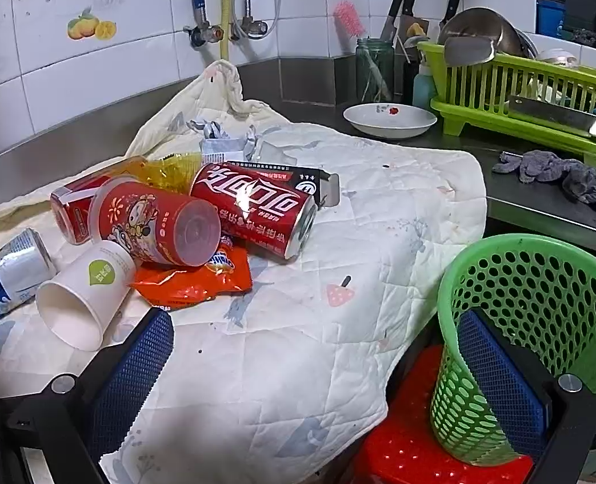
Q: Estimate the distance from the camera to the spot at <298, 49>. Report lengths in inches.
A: The estimated depth of the spot at <298, 49> from the camera is 31.7 inches.
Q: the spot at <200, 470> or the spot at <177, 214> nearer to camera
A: Of the spot at <177, 214> and the spot at <200, 470>, the one nearer the lens is the spot at <200, 470>.
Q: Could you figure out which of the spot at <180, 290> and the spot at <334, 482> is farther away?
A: Of the spot at <180, 290> and the spot at <334, 482>, the one sitting further away is the spot at <334, 482>.
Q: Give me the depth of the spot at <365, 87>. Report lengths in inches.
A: The distance between the lens and the spot at <365, 87> is 32.0 inches.
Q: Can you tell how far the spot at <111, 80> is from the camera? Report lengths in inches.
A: The spot at <111, 80> sits 20.8 inches from the camera.
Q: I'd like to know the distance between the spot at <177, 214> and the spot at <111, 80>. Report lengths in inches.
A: Going straight from the spot at <177, 214> to the spot at <111, 80> covers 18.1 inches.
